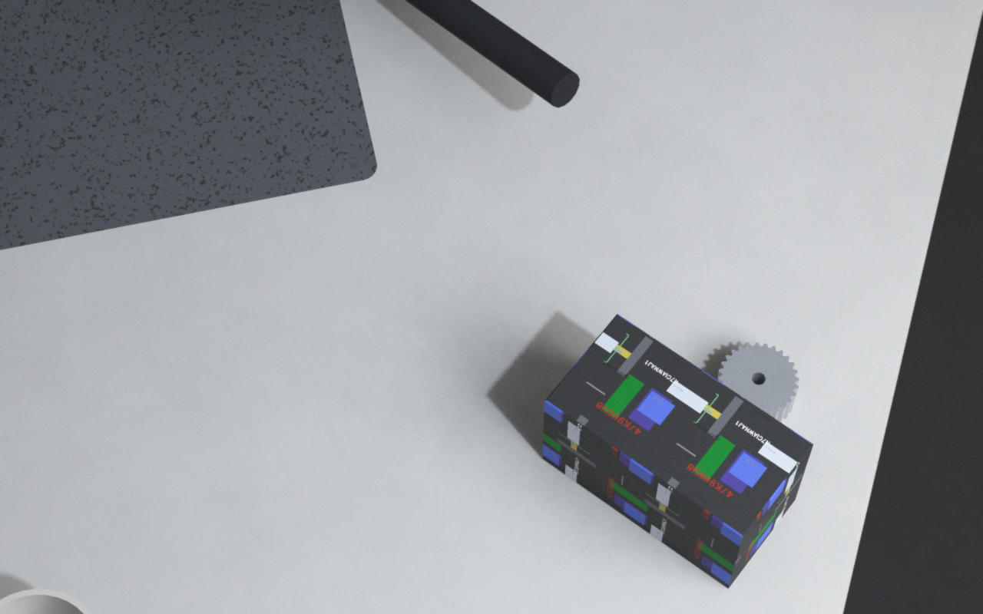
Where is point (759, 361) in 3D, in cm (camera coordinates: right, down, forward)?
(14.4, 2.9, 109.0)

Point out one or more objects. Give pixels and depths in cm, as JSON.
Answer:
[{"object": "box", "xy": [673, 450], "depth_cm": 100.8}]

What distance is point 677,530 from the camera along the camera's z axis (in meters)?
1.036

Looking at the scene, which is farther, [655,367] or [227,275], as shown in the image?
[227,275]

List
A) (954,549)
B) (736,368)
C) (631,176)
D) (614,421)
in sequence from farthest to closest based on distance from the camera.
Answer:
(954,549) → (631,176) → (736,368) → (614,421)

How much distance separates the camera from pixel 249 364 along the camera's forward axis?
1.115 meters

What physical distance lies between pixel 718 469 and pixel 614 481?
64mm

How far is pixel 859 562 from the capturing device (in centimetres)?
186.5

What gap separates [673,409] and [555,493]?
0.315ft

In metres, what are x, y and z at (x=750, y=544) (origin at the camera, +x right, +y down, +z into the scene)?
(0.131, 0.120, 1.026)

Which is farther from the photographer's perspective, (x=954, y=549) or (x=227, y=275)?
(x=954, y=549)

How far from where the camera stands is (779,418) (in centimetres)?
109.0

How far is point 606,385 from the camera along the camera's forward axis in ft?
3.361

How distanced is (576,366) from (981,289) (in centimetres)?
106.2

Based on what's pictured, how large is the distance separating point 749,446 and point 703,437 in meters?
0.024

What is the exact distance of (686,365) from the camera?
1029 millimetres

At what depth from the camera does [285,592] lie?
41.49 inches

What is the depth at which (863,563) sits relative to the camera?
1864 mm
